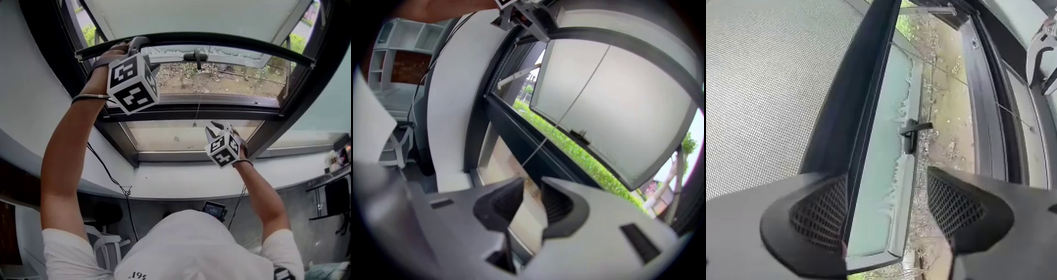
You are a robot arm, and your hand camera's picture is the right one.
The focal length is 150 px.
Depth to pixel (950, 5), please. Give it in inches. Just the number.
13.6
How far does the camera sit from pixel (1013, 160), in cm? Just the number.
22.6
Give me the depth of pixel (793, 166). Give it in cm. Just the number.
30.0
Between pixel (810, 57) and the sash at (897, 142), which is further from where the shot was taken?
sash at (897, 142)
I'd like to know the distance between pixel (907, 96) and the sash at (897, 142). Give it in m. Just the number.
0.197
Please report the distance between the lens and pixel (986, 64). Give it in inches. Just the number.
11.3
